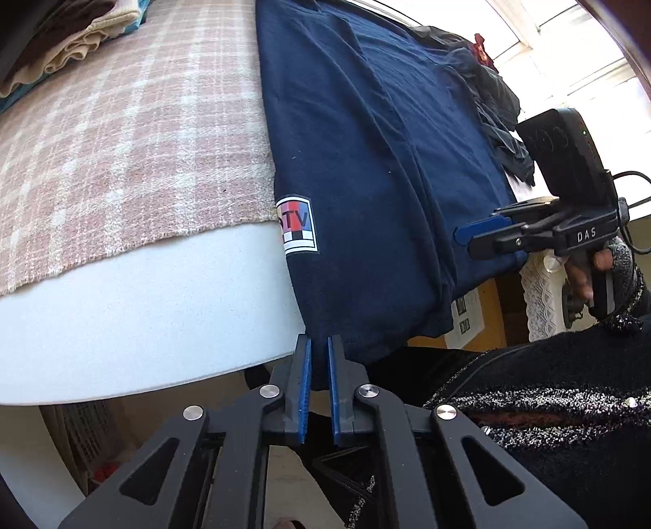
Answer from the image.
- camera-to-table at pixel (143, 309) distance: 10 cm.
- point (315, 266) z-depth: 13 cm.
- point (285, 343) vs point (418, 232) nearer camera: Point (285, 343).
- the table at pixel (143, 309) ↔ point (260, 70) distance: 20 cm.
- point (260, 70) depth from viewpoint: 15 cm.
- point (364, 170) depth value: 16 cm.
